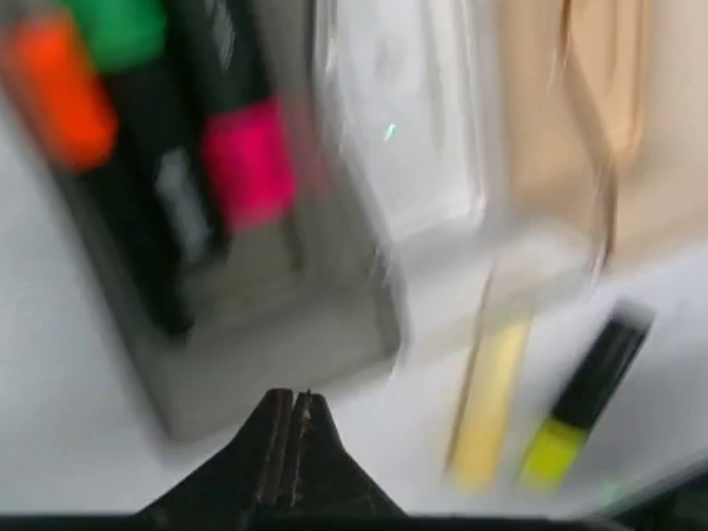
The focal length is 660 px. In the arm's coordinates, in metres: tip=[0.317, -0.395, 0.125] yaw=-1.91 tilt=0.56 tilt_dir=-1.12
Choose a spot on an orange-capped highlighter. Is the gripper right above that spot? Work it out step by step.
Orange-capped highlighter: pixel (40, 57)
Going straight down, the gripper lands at: (201, 270)
Gap right in the picture ≈ -0.038 m
Gap up in the picture ≈ 0.068 m
Picture right, in the arm's axes = (cos(yaw), sin(yaw)) = (cos(-1.91), sin(-1.91)) = (-0.333, -0.943)
Picture up, in the arm's axes = (-sin(yaw), cos(yaw)) = (0.943, -0.333)
Move = gap right · picture right + gap up · picture up = -0.038 · (-0.333, -0.943) + 0.068 · (0.943, -0.333) = (0.077, 0.013) m
Goal = tip + move = (0.317, -0.395) + (0.077, 0.013) = (0.394, -0.382) m
Distance to move = √(0.077² + 0.013²) = 0.078 m
Lined up (within 0.02 m)? 0.078 ≥ 0.02, so no
